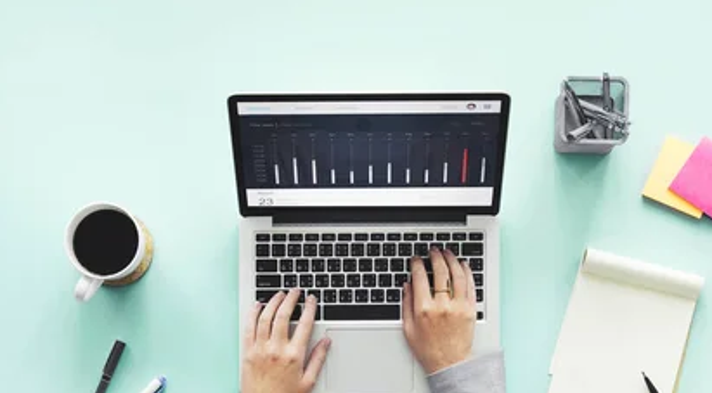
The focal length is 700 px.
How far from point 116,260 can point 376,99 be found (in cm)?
41

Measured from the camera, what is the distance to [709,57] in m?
1.02

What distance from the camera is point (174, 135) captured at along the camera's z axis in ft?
3.42

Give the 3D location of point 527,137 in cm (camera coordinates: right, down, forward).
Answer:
(25, -9, 102)

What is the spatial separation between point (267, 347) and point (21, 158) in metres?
0.47

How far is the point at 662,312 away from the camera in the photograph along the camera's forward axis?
96cm

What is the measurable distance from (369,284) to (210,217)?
0.26 m

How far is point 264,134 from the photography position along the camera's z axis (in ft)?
3.01

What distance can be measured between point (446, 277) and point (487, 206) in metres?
0.11

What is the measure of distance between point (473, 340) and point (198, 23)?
61 cm

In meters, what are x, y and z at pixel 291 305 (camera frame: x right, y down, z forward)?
(-0.09, 0.15, 0.95)

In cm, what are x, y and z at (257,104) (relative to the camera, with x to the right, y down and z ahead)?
(-12, -12, 90)

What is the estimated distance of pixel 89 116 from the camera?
3.45 feet

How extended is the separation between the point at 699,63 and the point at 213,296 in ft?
2.58

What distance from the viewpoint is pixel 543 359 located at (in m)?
0.97

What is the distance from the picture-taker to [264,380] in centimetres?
94

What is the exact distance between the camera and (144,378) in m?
1.00

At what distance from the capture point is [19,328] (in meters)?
1.02
